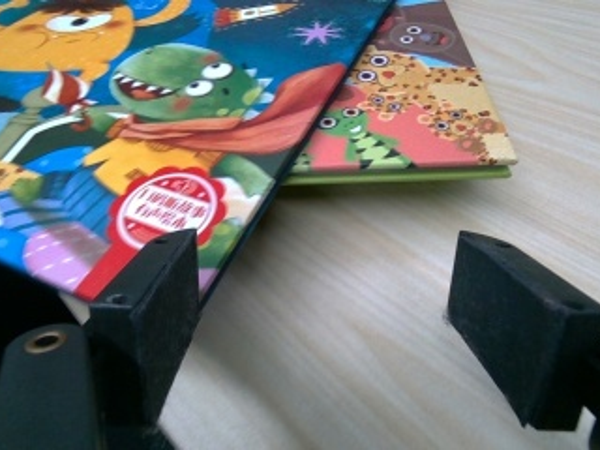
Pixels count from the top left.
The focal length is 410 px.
Not the pixel distance, the real one: how far is the point at x=503, y=81 from the point at x=195, y=105, in cm? Round it. Return JSON. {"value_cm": 16}
distance from camera to the point at x=195, y=105, in cm? Round it. Return JSON. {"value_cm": 16}
How far does the camera sit from the point at x=589, y=259, in cm? Round it. Return JSON. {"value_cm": 15}
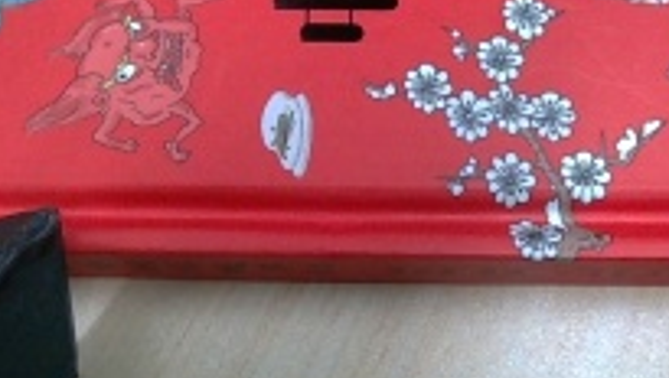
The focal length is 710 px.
Not the pixel distance, the real one: how far is the point at x=109, y=360 from the point at x=468, y=115, in cm? Round it. Return JSON. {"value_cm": 6}
distance from camera to the point at x=618, y=288, in cm? Round it. Return JSON. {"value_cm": 9}
How far does the camera sit from the point at x=226, y=135, in cm? Round it. Return JSON. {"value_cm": 9}
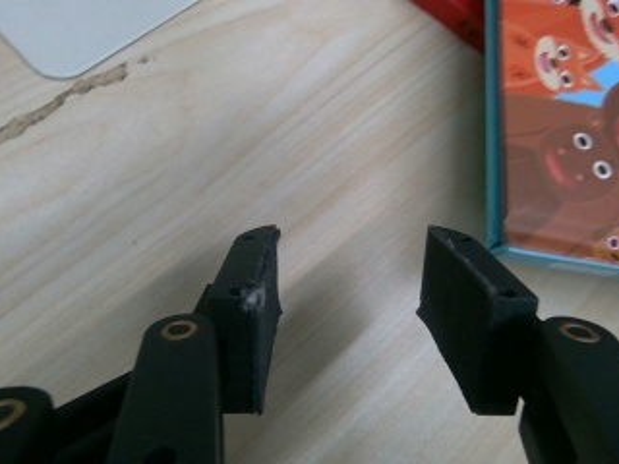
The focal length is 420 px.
Not the pixel distance, the real one: how far is the point at x=175, y=57 from the point at x=35, y=430, in cm? Round it. Return JSON. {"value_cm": 12}
distance from camera to the point at x=258, y=26, in cm? Round it. Return JSON. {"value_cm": 15}
How far does the camera sit from the point at x=337, y=35, in cm? Round it. Return JSON. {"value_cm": 15}
